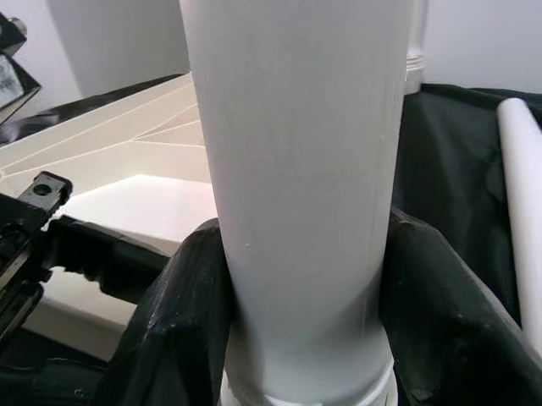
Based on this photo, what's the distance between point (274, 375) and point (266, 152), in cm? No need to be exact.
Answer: 5
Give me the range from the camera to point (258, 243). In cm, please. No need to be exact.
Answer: 6
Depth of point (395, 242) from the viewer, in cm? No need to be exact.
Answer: 7
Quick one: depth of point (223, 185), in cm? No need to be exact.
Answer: 6
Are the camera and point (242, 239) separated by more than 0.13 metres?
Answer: no
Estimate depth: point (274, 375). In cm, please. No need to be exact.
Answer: 8
